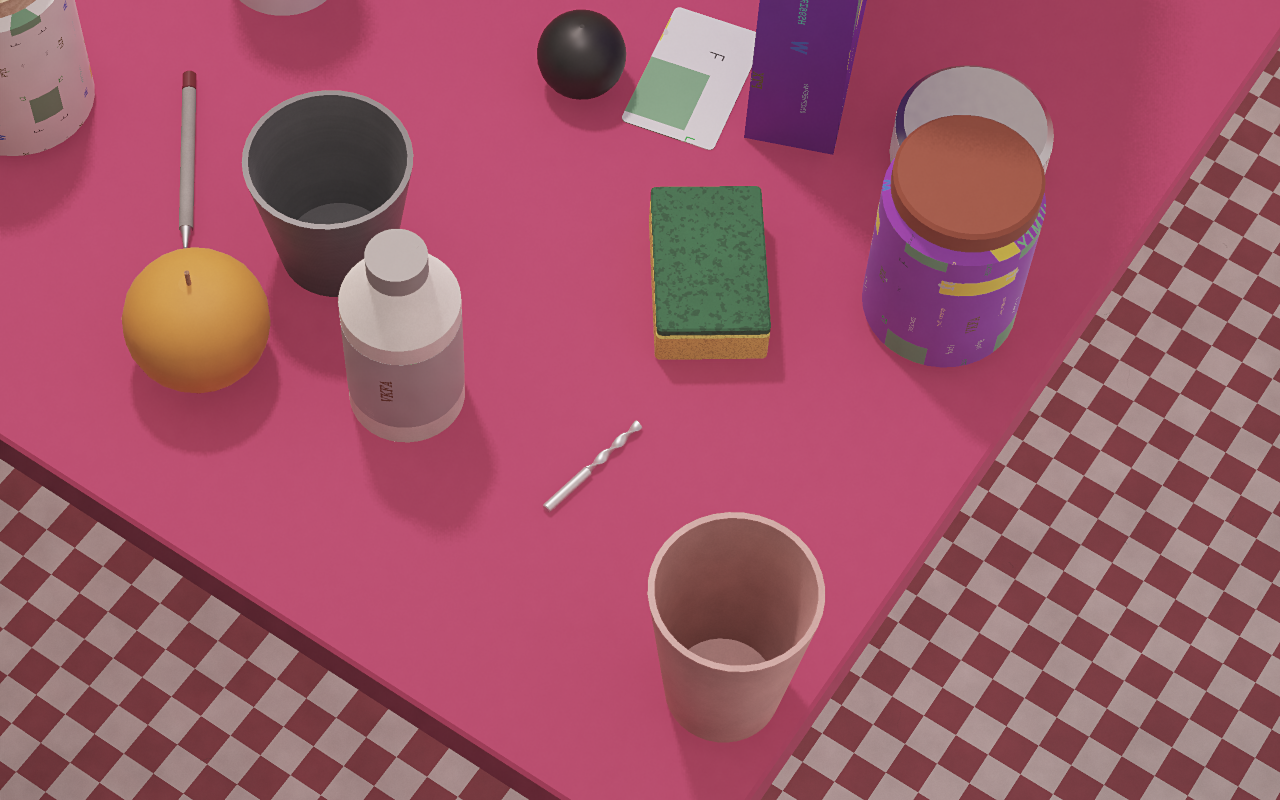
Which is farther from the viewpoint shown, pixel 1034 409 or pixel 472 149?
pixel 1034 409

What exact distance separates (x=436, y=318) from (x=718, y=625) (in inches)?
7.90

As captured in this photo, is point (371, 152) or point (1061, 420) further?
point (1061, 420)

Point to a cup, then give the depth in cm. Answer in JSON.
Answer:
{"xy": [327, 181], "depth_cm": 140.4}

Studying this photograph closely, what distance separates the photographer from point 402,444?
1.35m

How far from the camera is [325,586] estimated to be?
1.31 meters

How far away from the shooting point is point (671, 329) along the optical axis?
1.35m

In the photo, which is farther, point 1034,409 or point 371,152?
point 1034,409

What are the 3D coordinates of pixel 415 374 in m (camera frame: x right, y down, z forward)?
(-0.109, -0.012, 1.294)

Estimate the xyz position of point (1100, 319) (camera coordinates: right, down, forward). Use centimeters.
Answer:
(40.5, -7.1, 234.2)

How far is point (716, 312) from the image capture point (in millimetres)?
1359

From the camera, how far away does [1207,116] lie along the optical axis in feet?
4.83

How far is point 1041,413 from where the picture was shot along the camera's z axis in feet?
7.52

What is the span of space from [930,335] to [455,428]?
246mm

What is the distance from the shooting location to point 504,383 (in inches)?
53.90

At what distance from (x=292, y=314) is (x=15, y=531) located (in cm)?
89.3

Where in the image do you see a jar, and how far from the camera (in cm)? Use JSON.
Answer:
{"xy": [953, 240], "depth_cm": 128.3}

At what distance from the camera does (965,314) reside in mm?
1332

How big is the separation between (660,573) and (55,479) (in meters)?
0.33
